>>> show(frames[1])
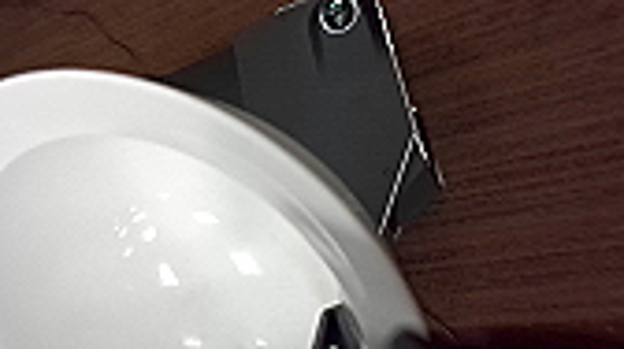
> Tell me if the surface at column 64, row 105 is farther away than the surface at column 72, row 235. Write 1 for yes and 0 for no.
0
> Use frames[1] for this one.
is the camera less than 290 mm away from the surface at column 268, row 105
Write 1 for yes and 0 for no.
0
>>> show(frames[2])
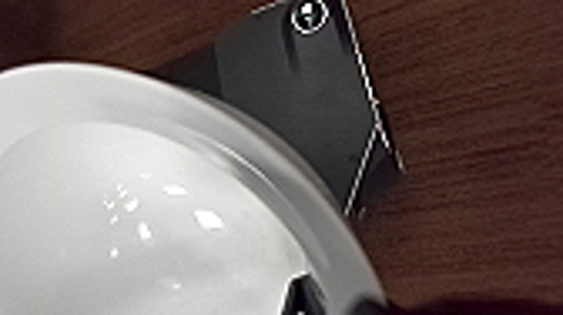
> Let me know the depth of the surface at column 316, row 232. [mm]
124
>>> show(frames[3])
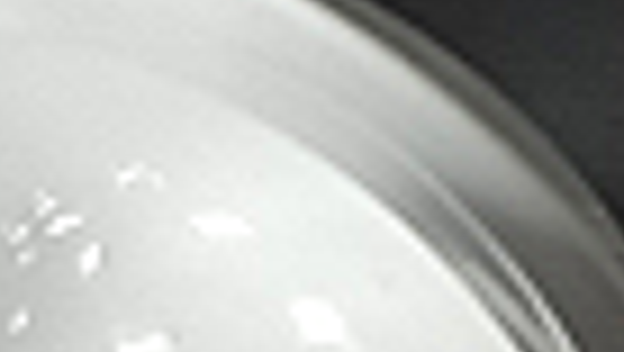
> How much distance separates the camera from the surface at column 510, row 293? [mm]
117
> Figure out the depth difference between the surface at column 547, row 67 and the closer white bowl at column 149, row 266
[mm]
243
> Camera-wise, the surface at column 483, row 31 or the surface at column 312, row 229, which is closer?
surface at column 312, row 229
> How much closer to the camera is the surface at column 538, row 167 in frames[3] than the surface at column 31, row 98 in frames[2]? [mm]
22
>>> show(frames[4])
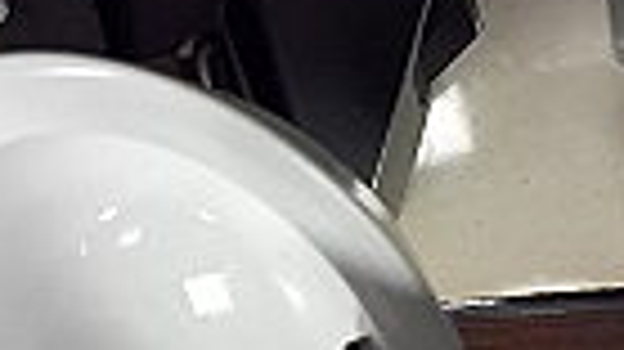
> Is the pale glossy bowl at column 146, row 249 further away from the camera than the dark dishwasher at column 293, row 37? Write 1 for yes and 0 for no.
0
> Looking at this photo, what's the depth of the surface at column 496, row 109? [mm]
674
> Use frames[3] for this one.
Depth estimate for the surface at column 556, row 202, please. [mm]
111
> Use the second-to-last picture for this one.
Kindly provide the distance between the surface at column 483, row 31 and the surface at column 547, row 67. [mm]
43
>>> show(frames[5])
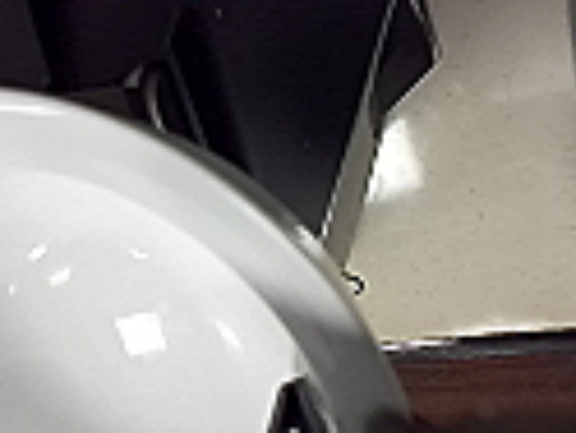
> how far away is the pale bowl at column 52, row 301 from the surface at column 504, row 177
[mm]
697
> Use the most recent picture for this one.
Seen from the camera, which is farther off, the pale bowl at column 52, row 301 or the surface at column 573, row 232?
surface at column 573, row 232
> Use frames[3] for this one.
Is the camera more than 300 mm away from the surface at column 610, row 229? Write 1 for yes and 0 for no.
0
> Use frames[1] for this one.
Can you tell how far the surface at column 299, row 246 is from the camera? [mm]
149
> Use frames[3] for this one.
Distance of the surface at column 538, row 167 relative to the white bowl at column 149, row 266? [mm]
94
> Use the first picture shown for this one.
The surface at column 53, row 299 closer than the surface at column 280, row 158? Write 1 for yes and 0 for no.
0
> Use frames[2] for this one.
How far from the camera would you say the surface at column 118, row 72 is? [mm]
123
